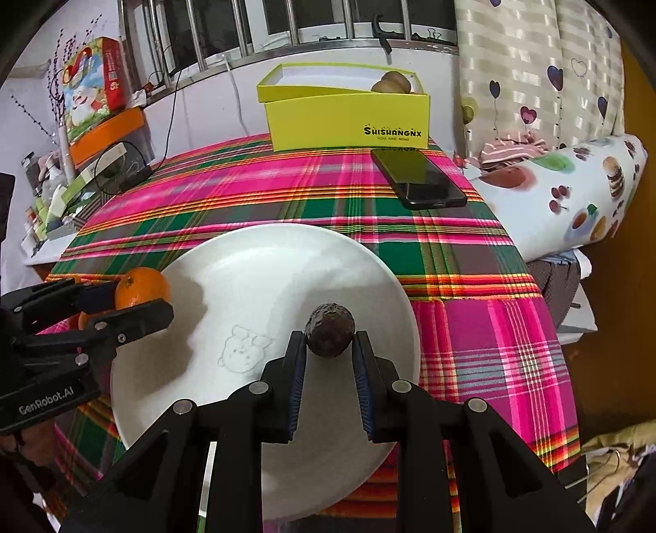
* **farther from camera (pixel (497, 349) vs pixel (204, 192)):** Pixel (204, 192)
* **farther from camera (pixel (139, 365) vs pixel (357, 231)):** Pixel (357, 231)
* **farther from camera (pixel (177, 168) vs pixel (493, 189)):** Pixel (177, 168)
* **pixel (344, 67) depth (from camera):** 15 inches
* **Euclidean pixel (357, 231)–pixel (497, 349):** 6 inches
